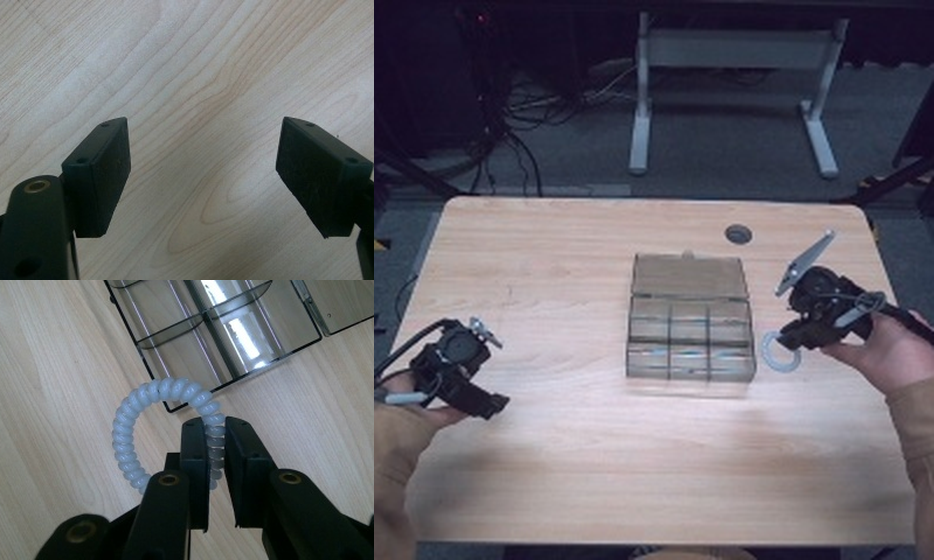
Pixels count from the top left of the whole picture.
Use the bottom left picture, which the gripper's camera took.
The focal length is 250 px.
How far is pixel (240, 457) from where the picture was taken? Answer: About 7.6 cm
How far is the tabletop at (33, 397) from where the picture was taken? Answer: About 21.7 cm
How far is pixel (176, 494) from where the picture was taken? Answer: About 6.3 cm
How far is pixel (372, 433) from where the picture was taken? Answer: About 22.5 cm
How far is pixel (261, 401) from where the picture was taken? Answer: About 22.3 cm
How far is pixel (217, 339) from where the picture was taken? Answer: About 22.4 cm
